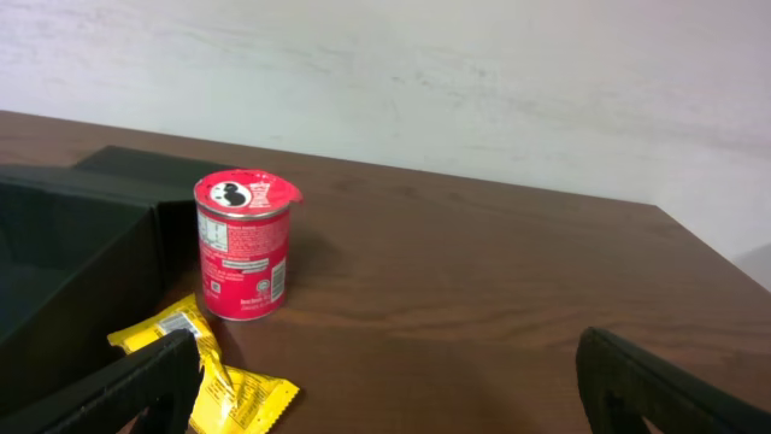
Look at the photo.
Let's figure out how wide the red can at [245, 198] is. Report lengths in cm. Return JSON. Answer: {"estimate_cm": 6.2}
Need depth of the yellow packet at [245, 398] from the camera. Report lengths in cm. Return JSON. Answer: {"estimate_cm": 23.7}
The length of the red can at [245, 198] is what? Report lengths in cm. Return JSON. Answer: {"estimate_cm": 11.7}
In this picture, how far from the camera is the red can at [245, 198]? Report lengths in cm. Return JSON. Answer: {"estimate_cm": 28.5}
